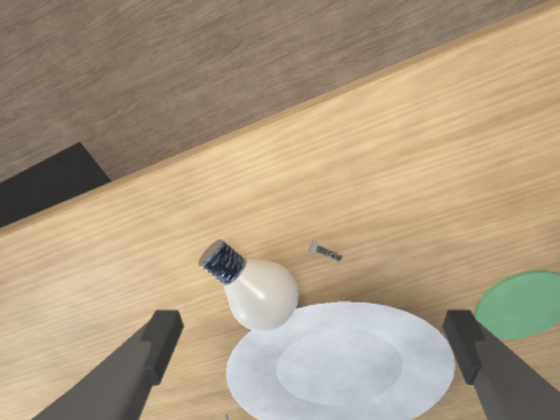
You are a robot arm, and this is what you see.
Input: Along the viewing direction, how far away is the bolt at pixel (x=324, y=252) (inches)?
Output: 10.4in
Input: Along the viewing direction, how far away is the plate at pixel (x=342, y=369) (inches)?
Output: 13.7in
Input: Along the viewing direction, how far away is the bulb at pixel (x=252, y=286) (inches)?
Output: 9.5in
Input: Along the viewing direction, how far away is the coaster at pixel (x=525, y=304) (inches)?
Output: 11.0in
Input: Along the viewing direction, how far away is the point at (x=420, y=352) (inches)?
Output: 12.4in
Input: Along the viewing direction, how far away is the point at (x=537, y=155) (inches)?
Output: 8.4in
